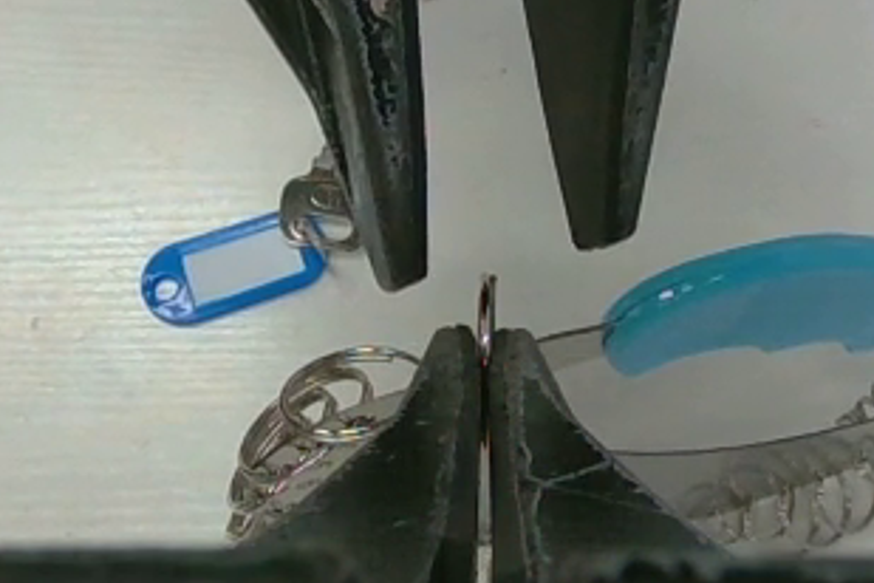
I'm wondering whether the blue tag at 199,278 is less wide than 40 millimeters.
Yes
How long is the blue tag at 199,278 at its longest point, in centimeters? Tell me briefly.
Along its longest axis, the blue tag at 199,278 measures 4.1 centimeters.
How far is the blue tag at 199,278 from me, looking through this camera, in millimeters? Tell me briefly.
Looking through the camera, the blue tag at 199,278 is about 284 millimeters away.
